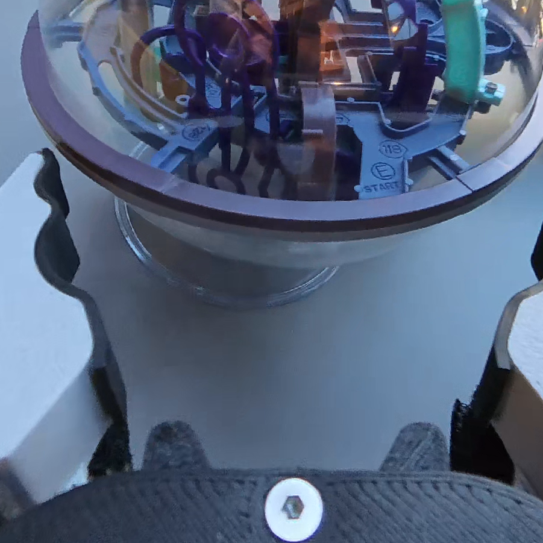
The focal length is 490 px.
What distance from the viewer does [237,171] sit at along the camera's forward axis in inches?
4.26

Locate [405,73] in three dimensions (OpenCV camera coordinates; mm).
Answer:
(31, -47, 104)

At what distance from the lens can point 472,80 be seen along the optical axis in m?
0.103

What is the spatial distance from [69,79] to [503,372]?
0.111 m

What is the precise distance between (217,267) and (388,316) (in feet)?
0.256

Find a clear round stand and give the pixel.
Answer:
(231, 282)

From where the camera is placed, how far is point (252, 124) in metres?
0.106

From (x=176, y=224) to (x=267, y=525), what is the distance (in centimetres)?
7.9

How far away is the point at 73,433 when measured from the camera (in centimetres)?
7.5

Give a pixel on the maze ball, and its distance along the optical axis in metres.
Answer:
(287,0), 0.099 metres

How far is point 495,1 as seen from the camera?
0.338 feet

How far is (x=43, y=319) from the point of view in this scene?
0.082 m

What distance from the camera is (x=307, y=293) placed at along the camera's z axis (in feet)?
0.700

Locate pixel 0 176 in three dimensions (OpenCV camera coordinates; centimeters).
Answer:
(-11.1, -4.2, 20.5)

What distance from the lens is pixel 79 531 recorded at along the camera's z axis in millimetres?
57
